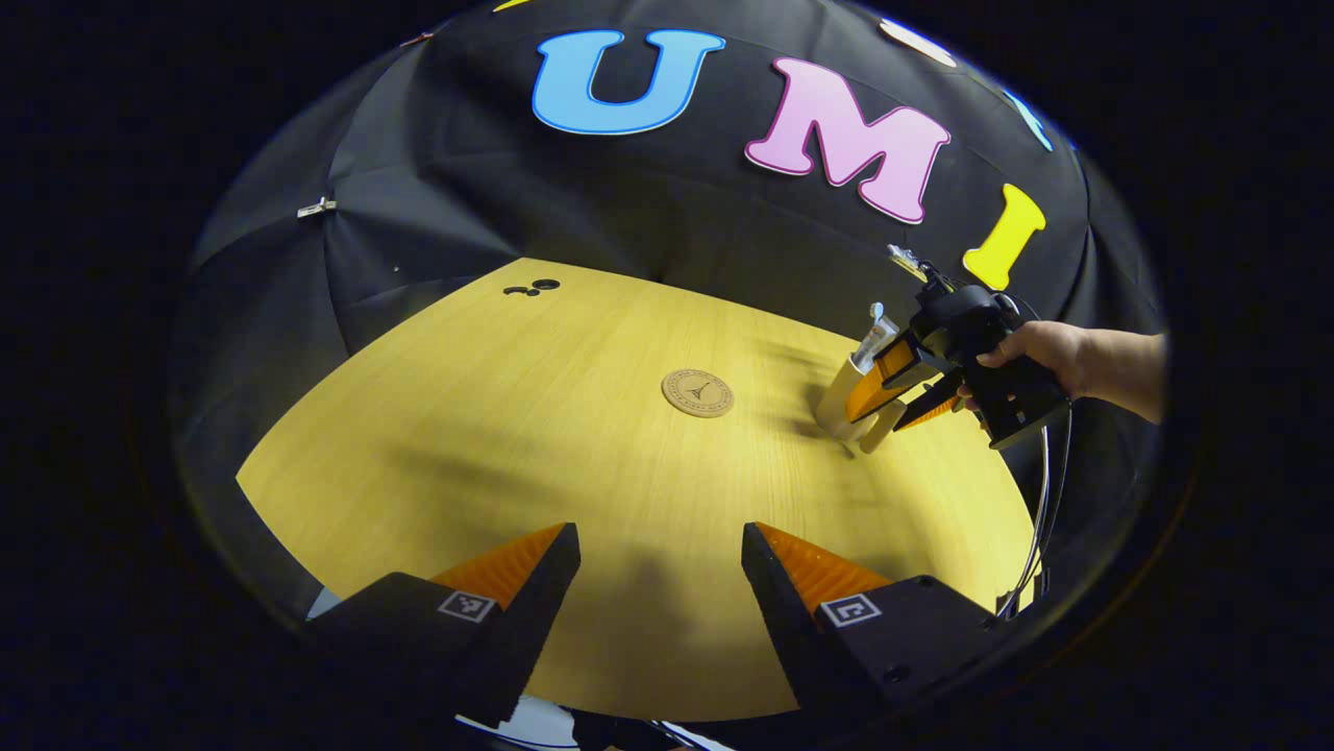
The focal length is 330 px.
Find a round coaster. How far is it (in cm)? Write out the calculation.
Pixel: (696, 392)
Opposite edges: (663, 381), (731, 404)
Span in the image = √((731 - 663)² + (404 - 381)²) = 72 px
Actual span ≈ 9.2 cm
Distance from the camera = focal length · actual span / span in the image = 330 · 9.2 / 72 = 42.2 cm
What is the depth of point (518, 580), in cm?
8.9
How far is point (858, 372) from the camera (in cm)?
35.5
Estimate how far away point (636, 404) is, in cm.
37.9
